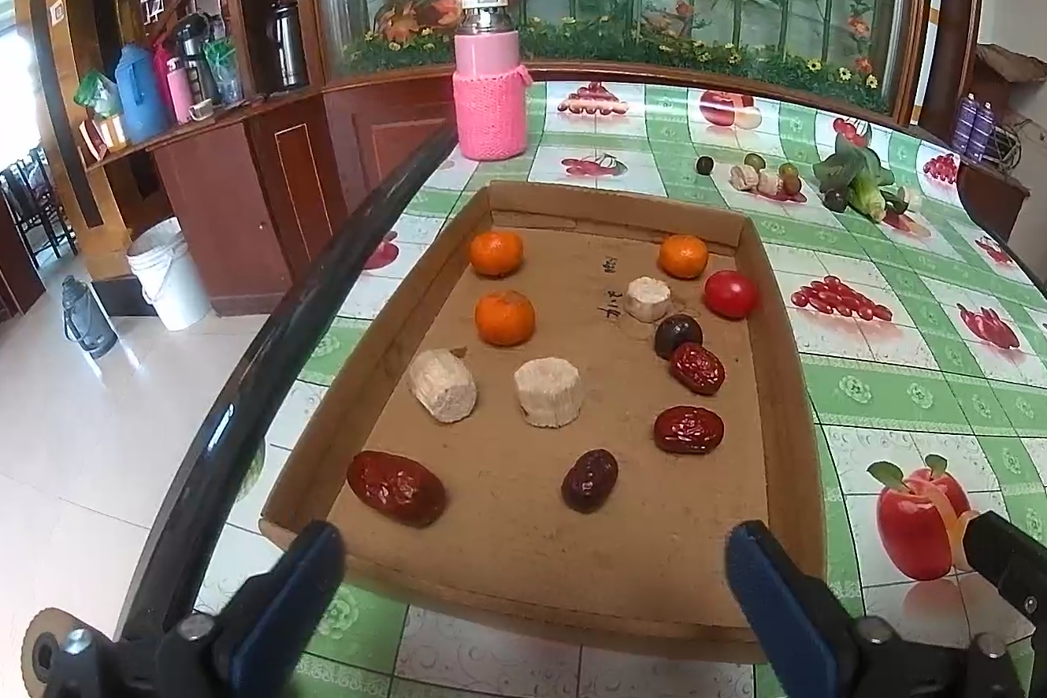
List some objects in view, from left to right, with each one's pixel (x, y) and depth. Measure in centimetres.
1. white bucket: [170, 280], 137.4 cm
2. pink bottle: [181, 95], 100.3 cm
3. dried red date: [401, 488], 18.2 cm
4. white cylindrical food piece: [439, 380], 22.0 cm
5. small orange: [491, 253], 30.3 cm
6. small orange: [505, 318], 25.4 cm
7. white cylindrical food piece: [549, 390], 21.4 cm
8. dried red date: [587, 485], 19.1 cm
9. white cylindrical food piece: [647, 298], 27.2 cm
10. dark purple round fruit: [675, 330], 24.8 cm
11. dried red date: [678, 429], 20.7 cm
12. small orange: [685, 257], 30.2 cm
13. dried red date: [697, 368], 23.3 cm
14. red tomato: [729, 294], 27.5 cm

